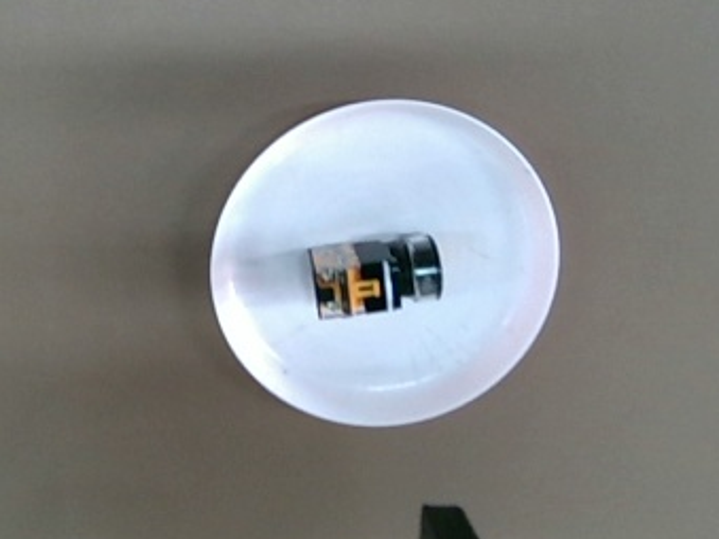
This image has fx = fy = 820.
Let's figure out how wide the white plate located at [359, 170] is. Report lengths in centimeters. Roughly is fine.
19 cm
